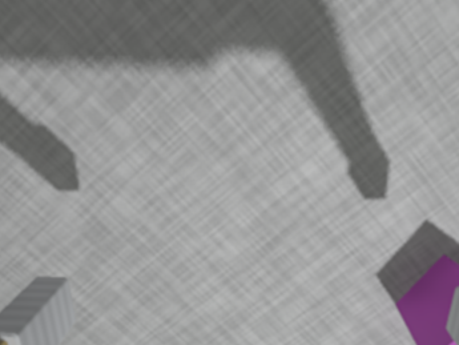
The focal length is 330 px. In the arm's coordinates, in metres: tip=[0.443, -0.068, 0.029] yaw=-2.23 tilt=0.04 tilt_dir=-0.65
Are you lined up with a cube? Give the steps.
Cube: pixel (431, 319)
Spot straight below the gripper: (265, 229)
Offset right in the image ~ 0.060 m
Offset up in the image ~ -0.025 m
Image right, in the arm's axes = (cos(yaw), sin(yaw)) = (cos(-2.23), sin(-2.23)) = (-0.612, -0.790)
Image up, in the arm's axes = (-sin(yaw), cos(yaw)) = (0.790, -0.612)
Move = offset right * image right + offset up * image up = 0.060 * (-0.612, -0.790) + (-0.025) * (0.790, -0.612) = (-0.056, -0.032) m
Target = tip + move = (0.443, -0.068) + (-0.056, -0.032) = (0.387, -0.100) m
Length of the move = sqrt((-0.056)**2 + (-0.032)**2) = 0.064 m
Lined up (within 0.02 m)? 0.064 >= 0.02, so no
